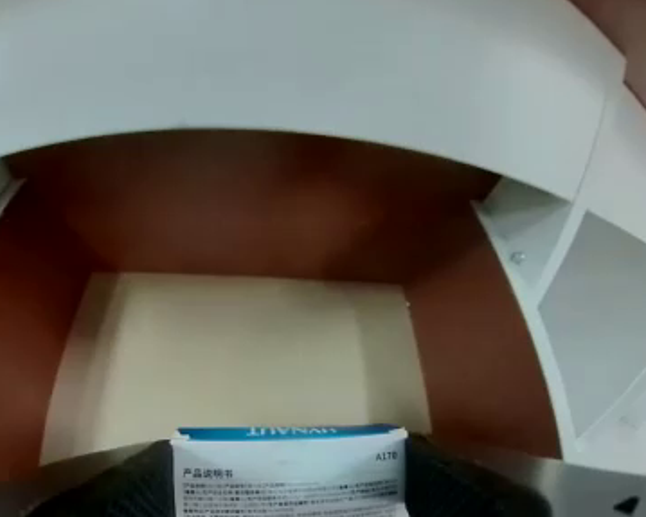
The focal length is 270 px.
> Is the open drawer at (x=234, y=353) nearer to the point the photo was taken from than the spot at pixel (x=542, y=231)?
No.
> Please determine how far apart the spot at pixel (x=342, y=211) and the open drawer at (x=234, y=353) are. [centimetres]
11.8 cm.
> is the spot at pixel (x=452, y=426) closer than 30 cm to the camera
Yes.
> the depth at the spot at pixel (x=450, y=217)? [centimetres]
17.7 cm.
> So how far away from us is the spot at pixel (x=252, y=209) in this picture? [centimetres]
16.0 cm.
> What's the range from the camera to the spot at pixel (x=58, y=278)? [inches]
5.7 in.
